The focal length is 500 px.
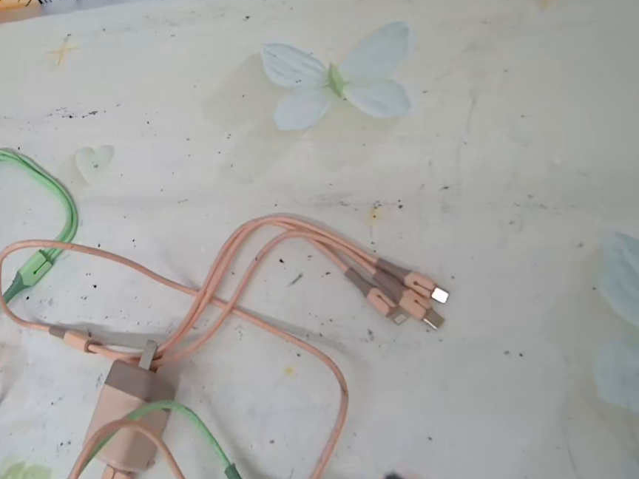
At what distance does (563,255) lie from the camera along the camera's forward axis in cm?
30.6

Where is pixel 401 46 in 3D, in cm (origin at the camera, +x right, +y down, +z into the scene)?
(5.2, -12.7, 37.7)

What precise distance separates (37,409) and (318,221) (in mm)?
205

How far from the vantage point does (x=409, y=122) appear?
0.35 meters

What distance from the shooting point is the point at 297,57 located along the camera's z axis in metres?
0.38

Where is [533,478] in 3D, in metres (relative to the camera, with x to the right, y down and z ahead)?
(0.088, 0.098, 0.261)

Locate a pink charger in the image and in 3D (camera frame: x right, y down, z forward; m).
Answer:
(130,399), at (-0.093, 0.075, 0.234)

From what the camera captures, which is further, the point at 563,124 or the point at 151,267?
the point at 563,124

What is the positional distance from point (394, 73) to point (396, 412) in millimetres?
210

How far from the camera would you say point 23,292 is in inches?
12.10

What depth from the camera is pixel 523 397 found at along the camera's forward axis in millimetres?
276

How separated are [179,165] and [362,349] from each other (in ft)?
0.56

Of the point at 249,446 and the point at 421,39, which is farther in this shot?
the point at 421,39

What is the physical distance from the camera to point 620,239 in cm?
30.9

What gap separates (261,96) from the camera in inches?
14.47

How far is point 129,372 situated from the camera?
0.790 feet

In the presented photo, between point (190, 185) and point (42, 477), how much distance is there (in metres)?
0.20
